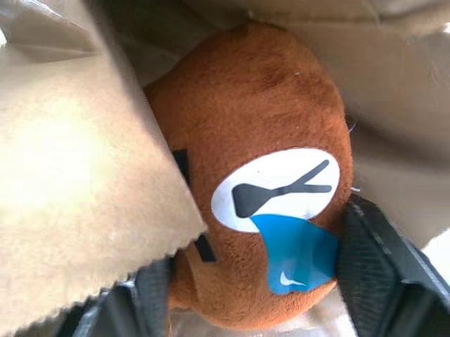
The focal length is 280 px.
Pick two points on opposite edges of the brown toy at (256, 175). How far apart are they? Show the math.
Physical span ≈ 4.6 cm
Edge pixels: (190, 183), (351, 165)
Span in the image = √((351 − 190)² + (183 − 165)²) = 162 px
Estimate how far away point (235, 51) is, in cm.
7.7
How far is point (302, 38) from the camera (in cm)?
8.1
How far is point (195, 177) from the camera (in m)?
0.071
